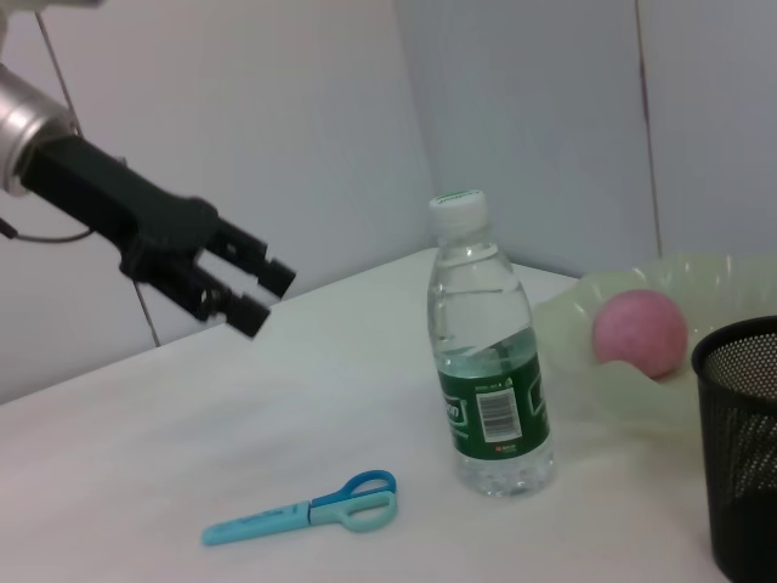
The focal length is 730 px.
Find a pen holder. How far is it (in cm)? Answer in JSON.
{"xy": [735, 361], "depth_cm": 35.3}
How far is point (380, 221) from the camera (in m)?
0.950
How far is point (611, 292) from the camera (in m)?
0.567
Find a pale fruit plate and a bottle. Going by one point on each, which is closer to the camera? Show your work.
Pale fruit plate: at (719, 290), depth ≈ 55.3 cm
Bottle: at (481, 333), depth ≈ 40.2 cm
Depths: 40.2 < 55.3
Closer: bottle
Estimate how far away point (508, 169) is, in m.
0.807
